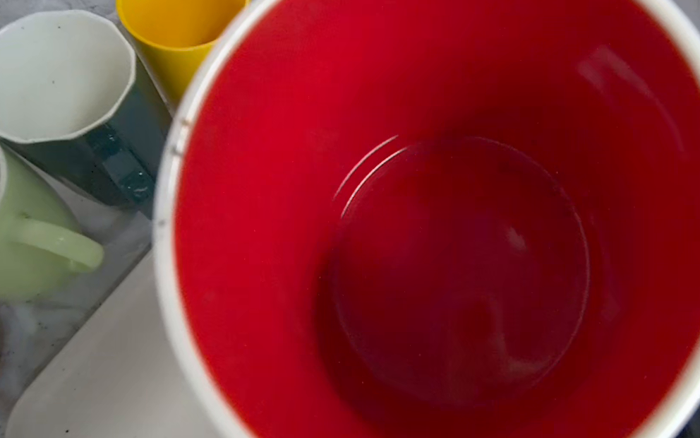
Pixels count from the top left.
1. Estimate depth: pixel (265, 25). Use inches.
It's roughly 3 inches from the lens.
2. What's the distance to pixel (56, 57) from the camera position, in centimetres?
Roughly 32 centimetres from the viewpoint.
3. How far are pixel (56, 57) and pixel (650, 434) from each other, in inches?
That's roughly 14 inches.
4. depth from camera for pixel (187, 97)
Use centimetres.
Roughly 9 centimetres from the viewpoint.
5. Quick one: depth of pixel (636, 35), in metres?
Roughly 0.07 metres.
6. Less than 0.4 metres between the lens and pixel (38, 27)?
Yes
